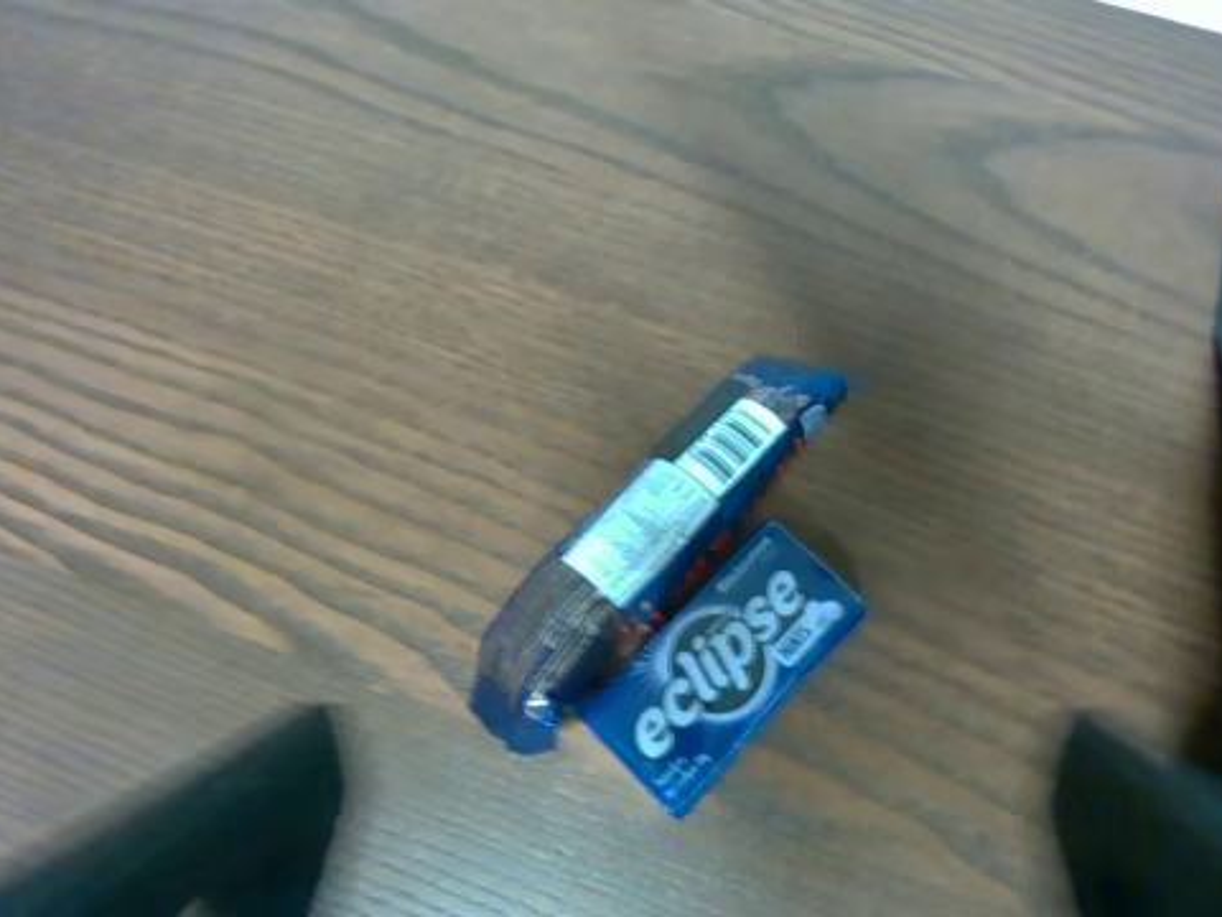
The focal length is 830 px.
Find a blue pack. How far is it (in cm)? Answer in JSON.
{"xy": [716, 673], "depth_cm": 22.0}
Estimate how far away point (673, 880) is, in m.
0.223
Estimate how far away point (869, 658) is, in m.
0.245
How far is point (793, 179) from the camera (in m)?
0.308
